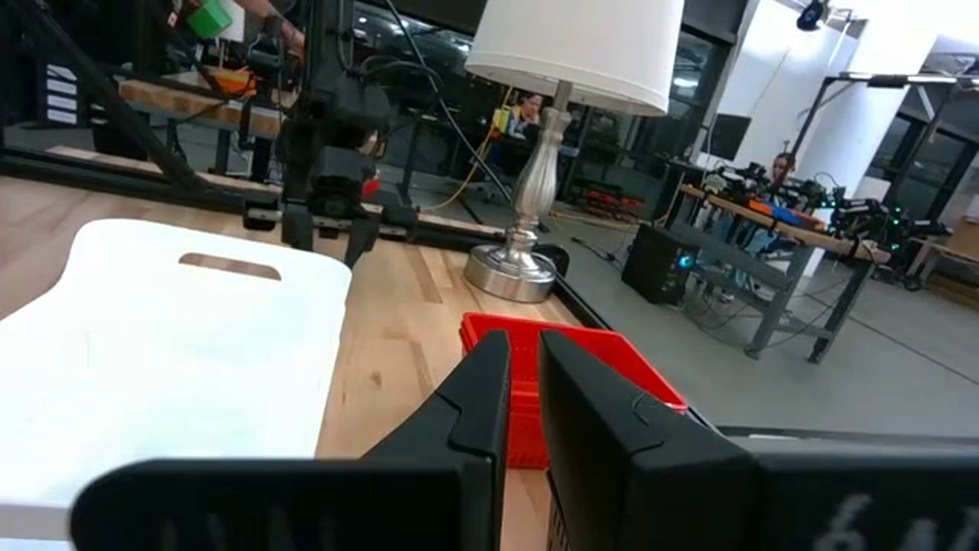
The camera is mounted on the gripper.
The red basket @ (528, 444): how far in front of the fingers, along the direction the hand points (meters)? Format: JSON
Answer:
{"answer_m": 0.190}
